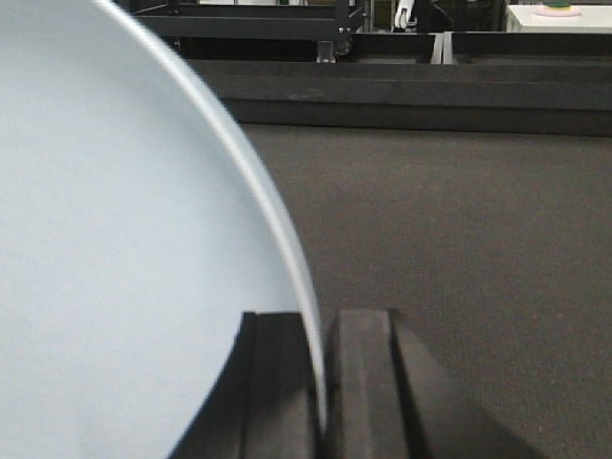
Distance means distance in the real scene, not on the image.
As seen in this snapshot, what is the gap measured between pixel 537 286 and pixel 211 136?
51.0 centimetres

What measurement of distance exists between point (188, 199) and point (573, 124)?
0.905 m

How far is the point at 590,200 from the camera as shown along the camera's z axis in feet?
2.351

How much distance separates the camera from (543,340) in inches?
19.62

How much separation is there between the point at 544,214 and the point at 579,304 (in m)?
0.179

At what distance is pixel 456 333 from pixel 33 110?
435 millimetres

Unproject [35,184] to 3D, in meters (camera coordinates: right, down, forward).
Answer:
(-0.065, -0.011, 0.145)

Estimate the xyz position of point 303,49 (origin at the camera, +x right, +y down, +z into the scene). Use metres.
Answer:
(-0.007, -0.539, 1.746)

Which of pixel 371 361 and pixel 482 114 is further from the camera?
pixel 482 114

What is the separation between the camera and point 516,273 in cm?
58.8

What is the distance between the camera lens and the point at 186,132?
127mm

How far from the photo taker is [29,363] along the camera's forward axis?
6.05 inches

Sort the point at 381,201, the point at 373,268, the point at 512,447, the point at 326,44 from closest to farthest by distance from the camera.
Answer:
the point at 512,447
the point at 373,268
the point at 381,201
the point at 326,44

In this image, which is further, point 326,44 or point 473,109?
point 326,44

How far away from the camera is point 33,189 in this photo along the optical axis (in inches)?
5.73

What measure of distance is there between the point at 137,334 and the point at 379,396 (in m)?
0.078

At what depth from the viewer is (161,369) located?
145 millimetres

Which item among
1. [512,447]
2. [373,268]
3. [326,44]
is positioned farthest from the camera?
[326,44]

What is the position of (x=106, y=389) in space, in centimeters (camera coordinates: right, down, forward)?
(-4.8, 3.8, 14.8)

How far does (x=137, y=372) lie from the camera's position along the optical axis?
0.146 meters

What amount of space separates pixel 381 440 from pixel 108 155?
9.3 centimetres

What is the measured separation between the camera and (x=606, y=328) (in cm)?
50.8

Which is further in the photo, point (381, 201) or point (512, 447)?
point (381, 201)
